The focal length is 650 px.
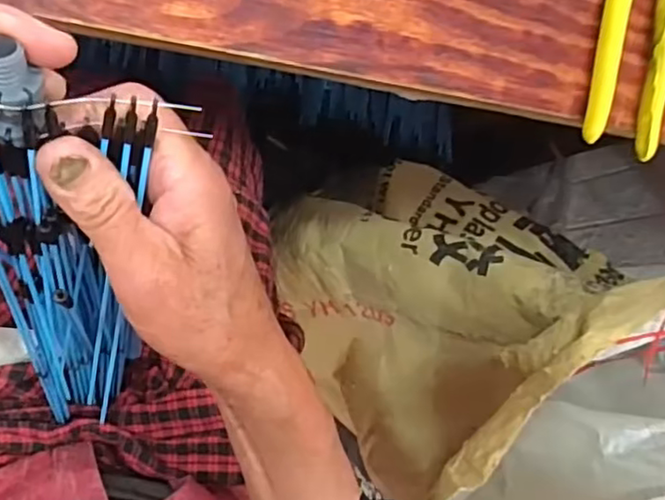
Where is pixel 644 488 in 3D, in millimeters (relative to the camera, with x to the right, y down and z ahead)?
(271, 212, 613)

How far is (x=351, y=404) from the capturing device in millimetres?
933

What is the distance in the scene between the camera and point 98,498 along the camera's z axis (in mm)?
391

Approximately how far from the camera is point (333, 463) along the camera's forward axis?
0.29 m

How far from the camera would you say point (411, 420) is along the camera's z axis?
2.746 feet

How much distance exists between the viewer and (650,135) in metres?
0.41

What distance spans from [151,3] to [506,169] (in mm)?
893

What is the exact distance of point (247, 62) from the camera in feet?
1.13

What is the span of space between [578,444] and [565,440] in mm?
12

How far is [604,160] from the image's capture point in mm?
1124

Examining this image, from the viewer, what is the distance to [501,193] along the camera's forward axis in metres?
1.14

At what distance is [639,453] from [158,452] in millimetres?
434

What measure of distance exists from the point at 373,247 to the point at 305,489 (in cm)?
51.2

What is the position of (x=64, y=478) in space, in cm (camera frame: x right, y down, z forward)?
(-17.2, 14.5, 39.6)

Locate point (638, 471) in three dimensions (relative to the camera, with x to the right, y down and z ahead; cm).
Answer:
(26.9, 19.8, 61.9)

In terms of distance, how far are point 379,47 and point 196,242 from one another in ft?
0.60

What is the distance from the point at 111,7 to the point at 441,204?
2.064 ft

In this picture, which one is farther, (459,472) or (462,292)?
(462,292)

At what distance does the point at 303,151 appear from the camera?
1.05 metres
